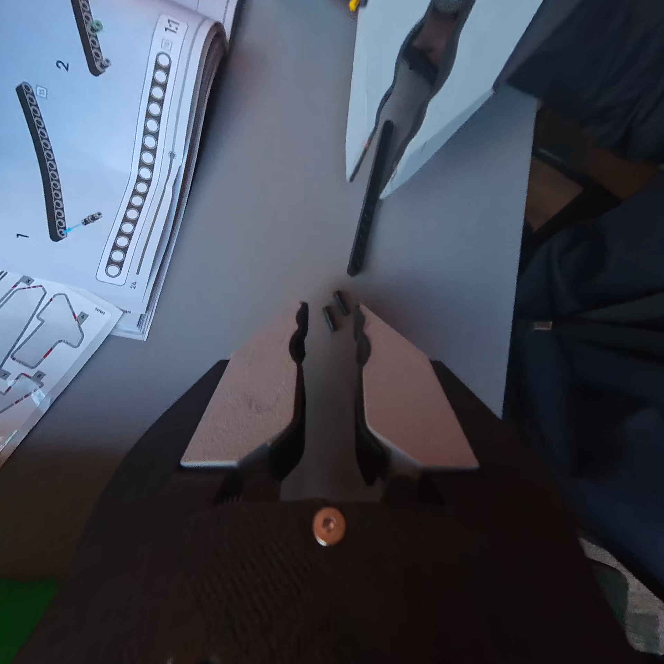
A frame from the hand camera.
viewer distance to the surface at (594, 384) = 21 centimeters.
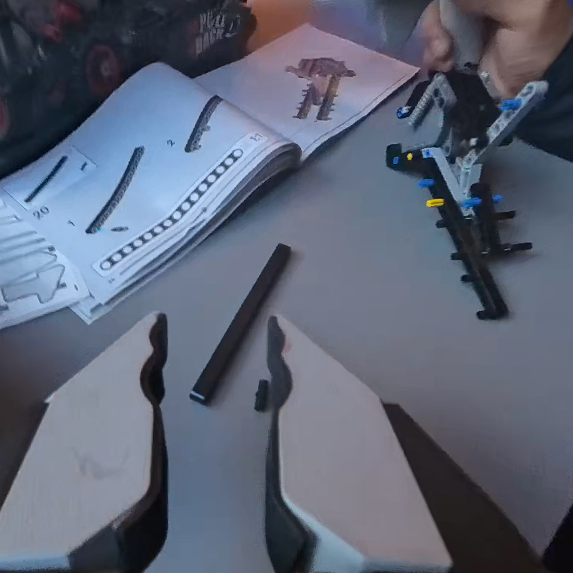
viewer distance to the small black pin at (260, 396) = 20 centimeters.
